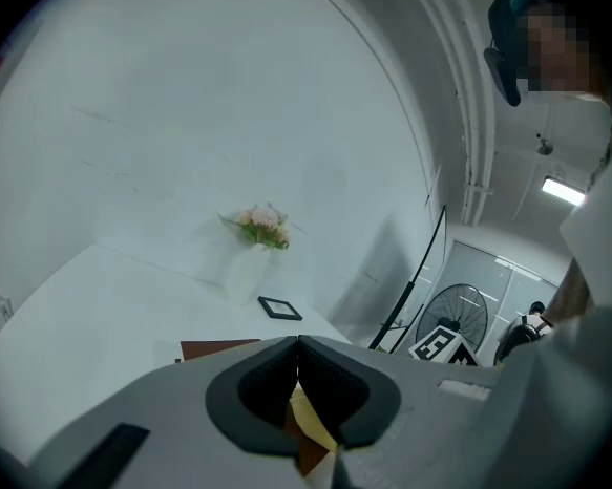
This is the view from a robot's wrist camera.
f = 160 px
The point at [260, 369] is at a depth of 2.3 in.
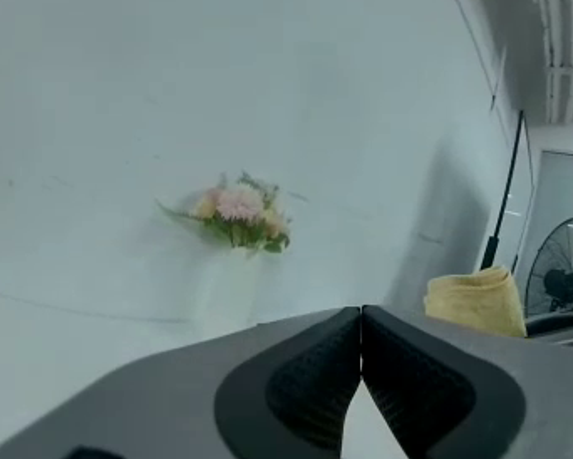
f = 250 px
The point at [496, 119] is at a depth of 52.8 in.
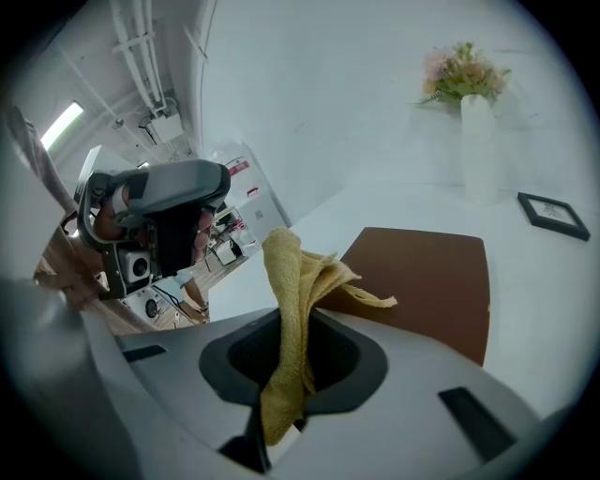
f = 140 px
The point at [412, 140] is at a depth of 10.7 in.
